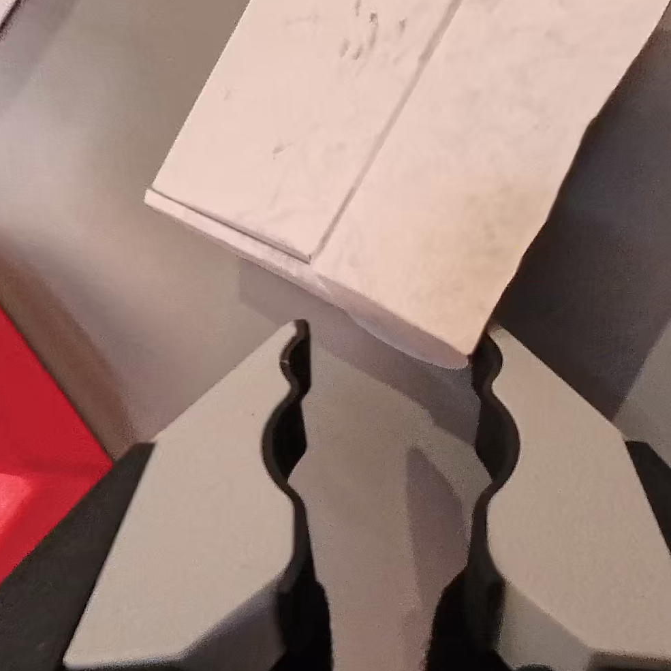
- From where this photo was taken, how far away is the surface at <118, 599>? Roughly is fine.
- Roughly 7 cm.
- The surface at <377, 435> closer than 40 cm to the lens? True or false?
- True.
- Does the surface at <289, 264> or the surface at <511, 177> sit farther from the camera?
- The surface at <289, 264>.
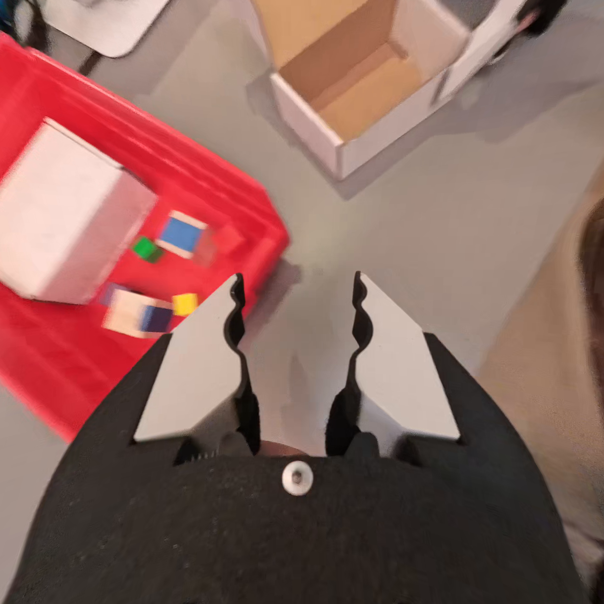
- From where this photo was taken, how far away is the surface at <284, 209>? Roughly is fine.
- Roughly 28 cm.
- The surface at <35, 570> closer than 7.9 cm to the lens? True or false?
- True.
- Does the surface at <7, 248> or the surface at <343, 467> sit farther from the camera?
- The surface at <7, 248>.
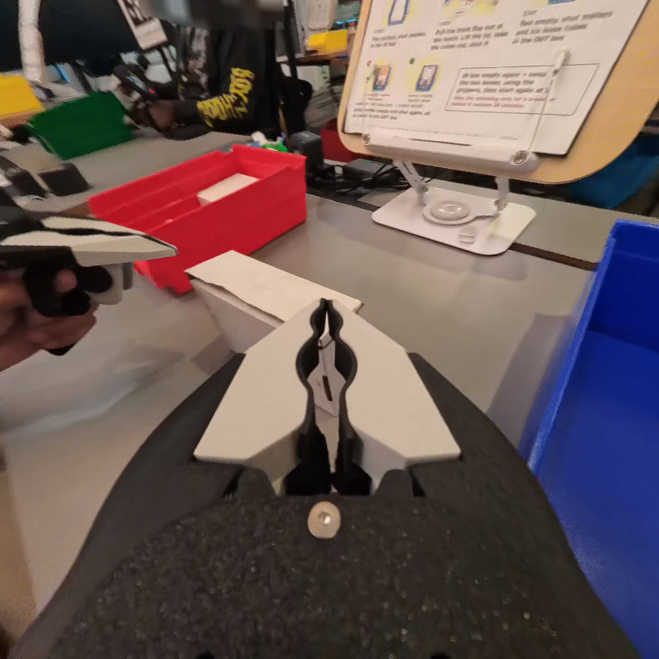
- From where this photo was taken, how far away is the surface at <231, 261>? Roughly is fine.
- Roughly 25 cm.
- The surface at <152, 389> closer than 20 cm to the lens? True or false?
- False.
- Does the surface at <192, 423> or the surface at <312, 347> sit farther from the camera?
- The surface at <312, 347>.
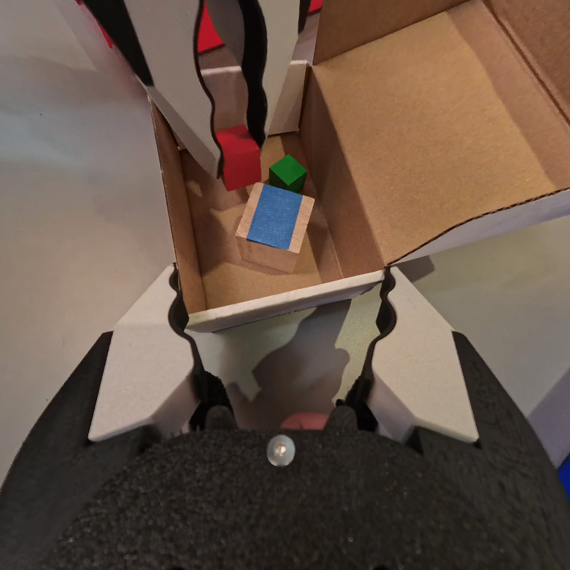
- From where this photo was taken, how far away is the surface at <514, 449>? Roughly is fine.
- Roughly 5 cm.
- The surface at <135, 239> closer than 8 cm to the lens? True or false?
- False.
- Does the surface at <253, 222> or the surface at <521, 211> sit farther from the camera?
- The surface at <253, 222>.
